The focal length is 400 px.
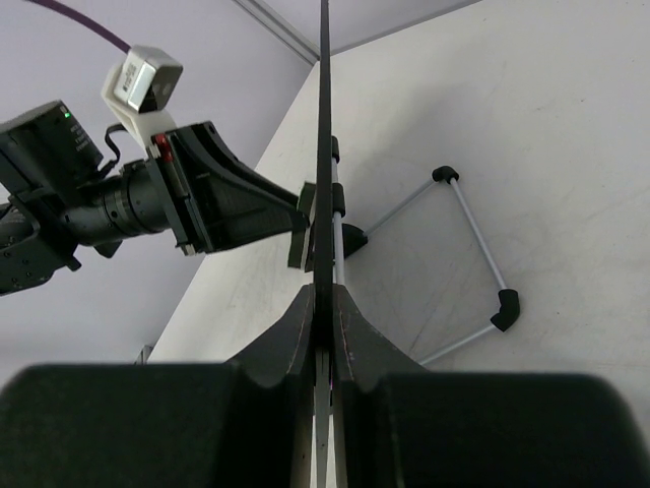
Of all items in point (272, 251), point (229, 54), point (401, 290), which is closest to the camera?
point (401, 290)

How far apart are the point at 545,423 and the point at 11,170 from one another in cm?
36.3

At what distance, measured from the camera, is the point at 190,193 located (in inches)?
11.76

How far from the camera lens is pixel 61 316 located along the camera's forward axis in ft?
2.537

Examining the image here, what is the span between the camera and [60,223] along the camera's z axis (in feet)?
1.064

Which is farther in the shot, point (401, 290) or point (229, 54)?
point (229, 54)

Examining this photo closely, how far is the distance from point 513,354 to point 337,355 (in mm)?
181

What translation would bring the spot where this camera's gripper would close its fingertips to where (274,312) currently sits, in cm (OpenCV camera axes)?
(-6.0, 5.8, 32.3)

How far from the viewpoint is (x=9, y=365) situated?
75.8 cm

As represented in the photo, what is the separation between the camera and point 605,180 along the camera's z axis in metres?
0.229

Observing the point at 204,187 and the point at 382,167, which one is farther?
the point at 382,167

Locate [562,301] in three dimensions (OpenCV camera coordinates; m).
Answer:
(0.131, 0.029, 0.219)

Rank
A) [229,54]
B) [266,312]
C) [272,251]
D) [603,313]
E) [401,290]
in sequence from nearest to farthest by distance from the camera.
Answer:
[603,313], [401,290], [266,312], [272,251], [229,54]

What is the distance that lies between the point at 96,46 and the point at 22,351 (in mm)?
587

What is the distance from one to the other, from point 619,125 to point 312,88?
58.5 cm

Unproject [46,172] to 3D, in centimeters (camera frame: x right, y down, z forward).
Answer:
(-20.6, -5.7, 28.8)

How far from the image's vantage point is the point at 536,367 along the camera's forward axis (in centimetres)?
21.4

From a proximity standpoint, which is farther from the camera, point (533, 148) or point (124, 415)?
point (533, 148)

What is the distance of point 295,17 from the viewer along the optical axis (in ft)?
2.450

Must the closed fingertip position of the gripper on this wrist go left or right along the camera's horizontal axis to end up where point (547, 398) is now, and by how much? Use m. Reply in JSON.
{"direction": "right", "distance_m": 0.019}

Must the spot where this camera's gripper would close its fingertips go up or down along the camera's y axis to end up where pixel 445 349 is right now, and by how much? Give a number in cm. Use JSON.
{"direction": "down", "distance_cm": 4.8}

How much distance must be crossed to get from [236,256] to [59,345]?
442 millimetres

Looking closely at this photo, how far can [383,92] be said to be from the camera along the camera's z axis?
506 millimetres

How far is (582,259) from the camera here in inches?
8.65

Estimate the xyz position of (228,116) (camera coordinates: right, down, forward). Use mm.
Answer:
(-199, -270, 802)

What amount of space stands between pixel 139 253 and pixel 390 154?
23.46 inches

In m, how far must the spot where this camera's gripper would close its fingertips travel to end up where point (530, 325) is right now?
0.144
